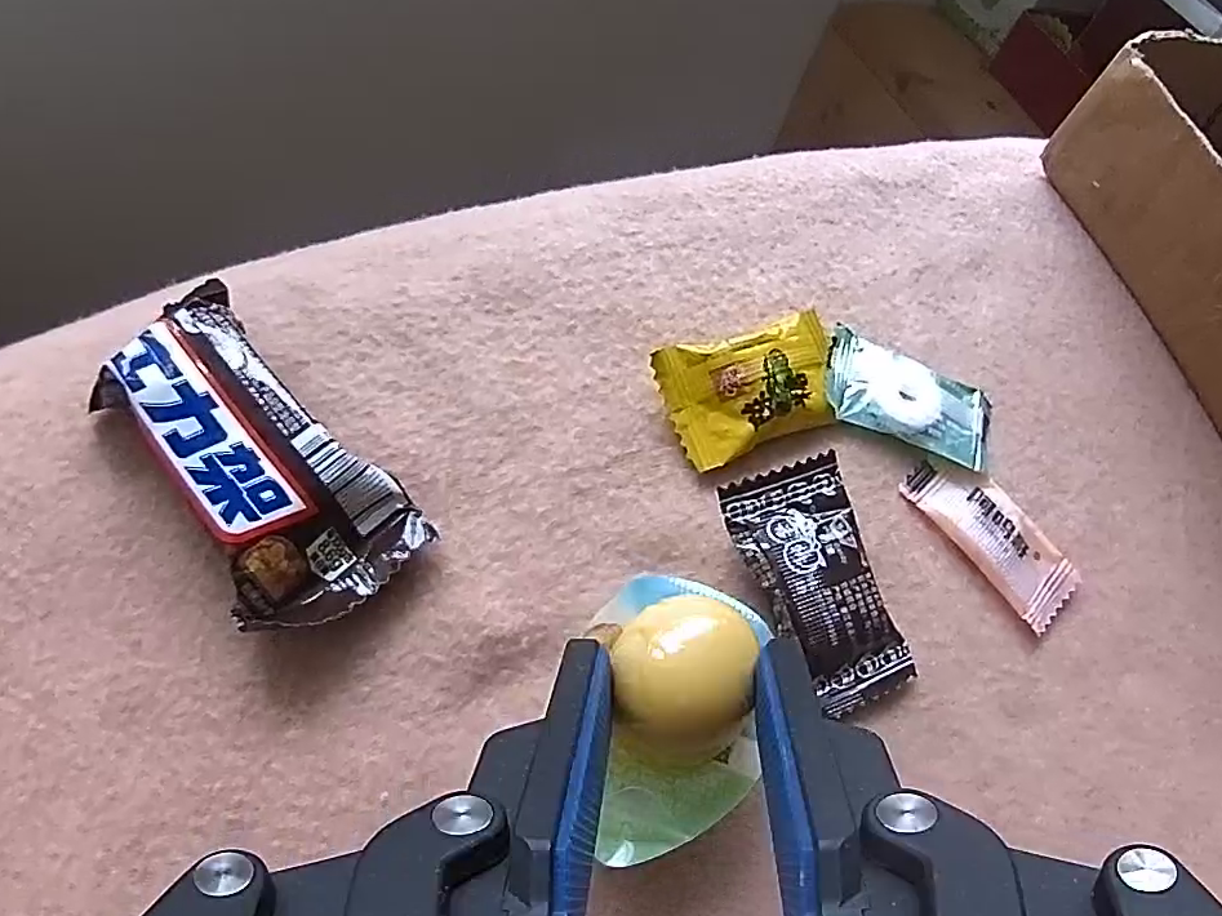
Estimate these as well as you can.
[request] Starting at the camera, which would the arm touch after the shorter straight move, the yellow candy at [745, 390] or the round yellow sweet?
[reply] the round yellow sweet
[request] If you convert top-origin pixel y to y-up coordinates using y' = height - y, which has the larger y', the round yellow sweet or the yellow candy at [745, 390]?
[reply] the yellow candy
